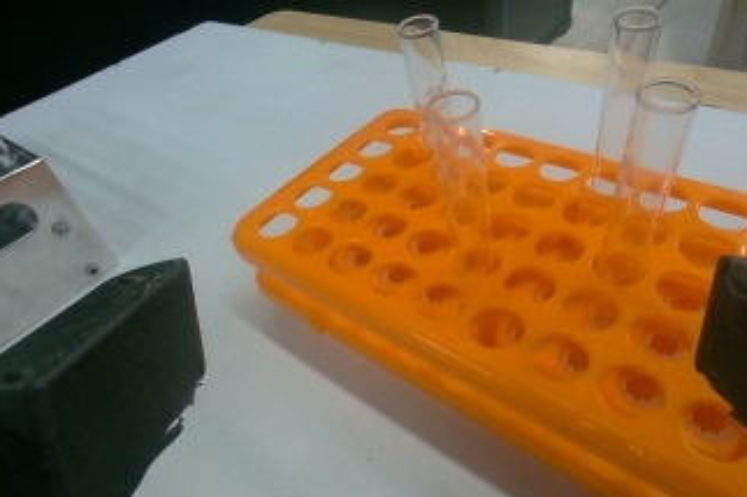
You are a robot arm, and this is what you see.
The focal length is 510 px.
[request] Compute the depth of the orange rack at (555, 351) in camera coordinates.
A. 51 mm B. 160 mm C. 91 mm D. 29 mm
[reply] B. 160 mm
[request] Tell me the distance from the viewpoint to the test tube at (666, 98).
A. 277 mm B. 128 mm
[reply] B. 128 mm
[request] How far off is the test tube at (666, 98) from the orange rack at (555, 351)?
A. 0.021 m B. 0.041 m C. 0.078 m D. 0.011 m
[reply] C. 0.078 m
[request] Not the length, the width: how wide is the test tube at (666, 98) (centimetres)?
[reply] 1.5 cm.
